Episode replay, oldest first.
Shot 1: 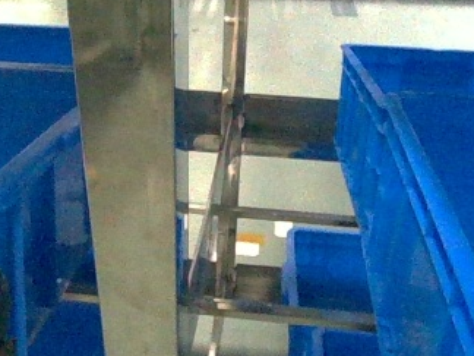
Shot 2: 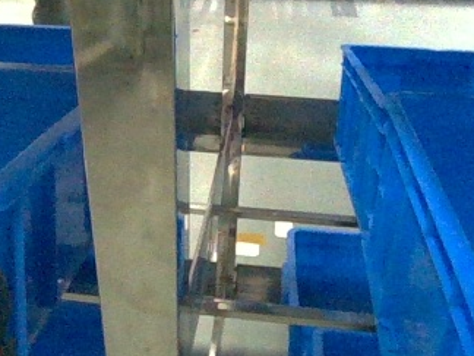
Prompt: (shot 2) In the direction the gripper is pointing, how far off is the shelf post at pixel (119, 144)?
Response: Approximately 12.1 cm.

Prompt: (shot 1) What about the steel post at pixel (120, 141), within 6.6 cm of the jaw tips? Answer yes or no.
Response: No

